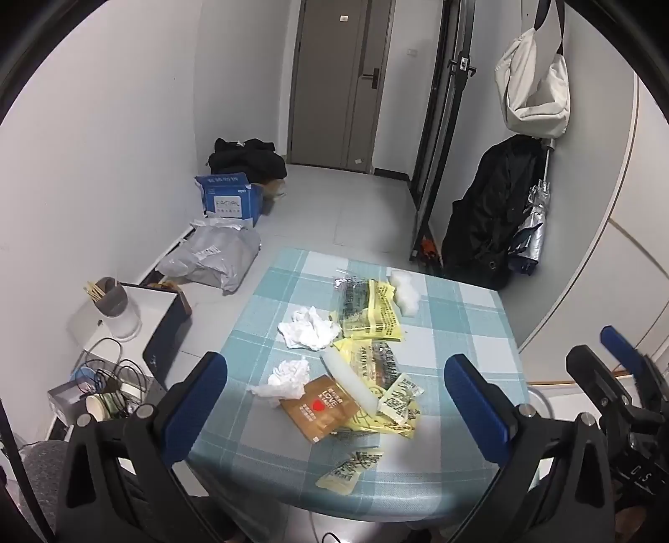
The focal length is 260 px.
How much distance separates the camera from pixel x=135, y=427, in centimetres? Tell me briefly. The distance between the lens and pixel x=135, y=427 is 5.0 centimetres.
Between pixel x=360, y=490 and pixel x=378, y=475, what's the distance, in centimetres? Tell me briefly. Pixel x=378, y=475 lies at a distance from pixel x=360, y=490 of about 2.6 centimetres.
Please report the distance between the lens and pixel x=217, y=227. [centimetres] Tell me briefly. From where the picture was taken, pixel x=217, y=227 is about 111.6 centimetres away.
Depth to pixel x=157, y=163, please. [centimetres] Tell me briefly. In camera coordinates, pixel x=157, y=163 has a depth of 77.8 centimetres.
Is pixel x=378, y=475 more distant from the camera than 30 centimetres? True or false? False.
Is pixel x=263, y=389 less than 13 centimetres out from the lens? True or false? False.
